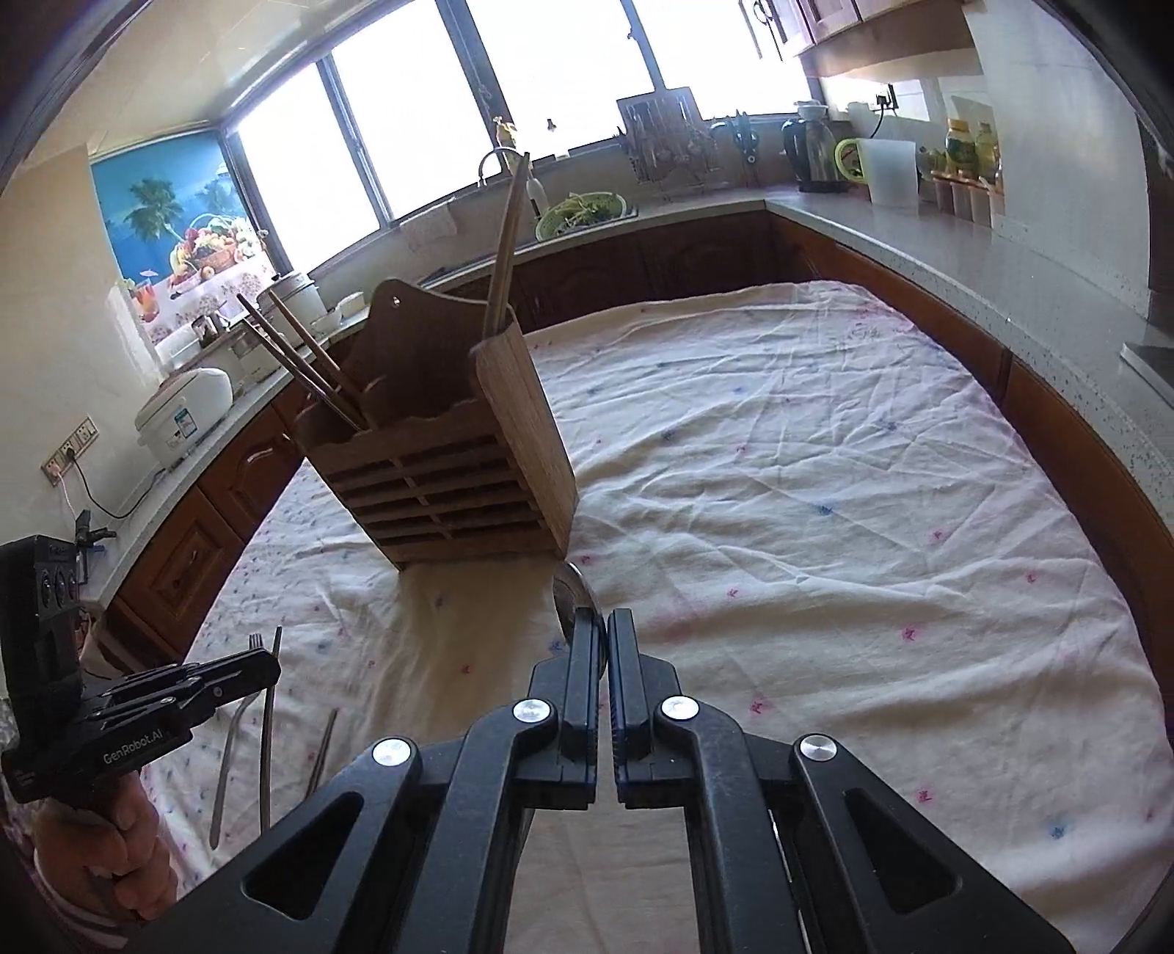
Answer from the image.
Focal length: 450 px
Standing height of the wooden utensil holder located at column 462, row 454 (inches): 6.3
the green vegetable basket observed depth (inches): 48.4
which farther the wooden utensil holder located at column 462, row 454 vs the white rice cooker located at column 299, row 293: white rice cooker
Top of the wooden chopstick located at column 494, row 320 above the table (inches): 8.1
